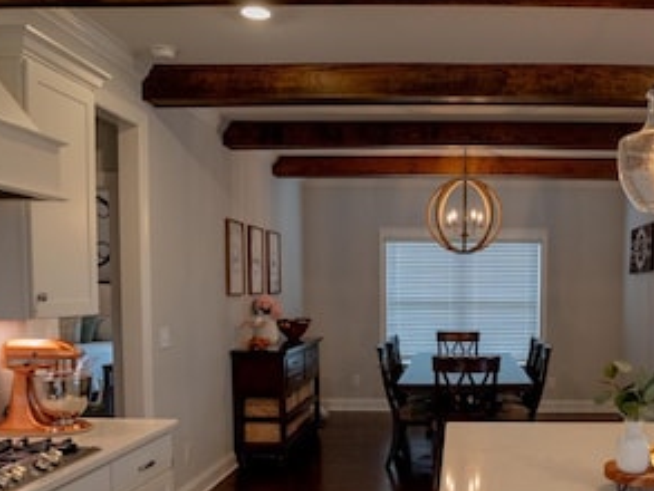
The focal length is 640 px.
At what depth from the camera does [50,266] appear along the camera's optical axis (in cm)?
254

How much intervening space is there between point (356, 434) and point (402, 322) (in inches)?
65.9

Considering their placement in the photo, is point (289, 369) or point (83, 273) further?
point (289, 369)

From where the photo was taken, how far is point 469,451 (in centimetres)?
214

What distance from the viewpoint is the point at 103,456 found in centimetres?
218

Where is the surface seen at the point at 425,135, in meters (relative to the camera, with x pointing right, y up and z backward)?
(0.74, 0.79, -4.78)

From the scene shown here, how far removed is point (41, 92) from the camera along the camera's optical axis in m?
2.52

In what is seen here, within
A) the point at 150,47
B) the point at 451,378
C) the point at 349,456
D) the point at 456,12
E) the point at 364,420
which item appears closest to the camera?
the point at 456,12

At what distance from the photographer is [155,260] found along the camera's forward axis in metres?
3.93

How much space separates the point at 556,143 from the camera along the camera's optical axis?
15.2 ft

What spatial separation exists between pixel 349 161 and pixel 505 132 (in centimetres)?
187

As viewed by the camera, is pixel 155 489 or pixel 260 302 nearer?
pixel 155 489

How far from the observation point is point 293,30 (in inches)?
131

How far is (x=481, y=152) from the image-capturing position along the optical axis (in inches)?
235

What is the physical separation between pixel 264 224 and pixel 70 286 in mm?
3512

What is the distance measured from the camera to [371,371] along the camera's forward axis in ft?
23.8

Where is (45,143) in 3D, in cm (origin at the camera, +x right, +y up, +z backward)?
(-84, 29, -231)

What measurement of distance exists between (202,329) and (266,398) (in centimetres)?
77

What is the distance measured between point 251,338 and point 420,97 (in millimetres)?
2461

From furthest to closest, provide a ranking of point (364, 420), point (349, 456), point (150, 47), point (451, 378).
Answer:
point (364, 420) → point (349, 456) → point (451, 378) → point (150, 47)

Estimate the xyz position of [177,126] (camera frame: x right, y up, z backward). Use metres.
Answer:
(-0.87, 0.70, -4.40)

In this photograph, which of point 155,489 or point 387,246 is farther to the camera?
point 387,246

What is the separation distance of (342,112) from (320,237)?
285cm
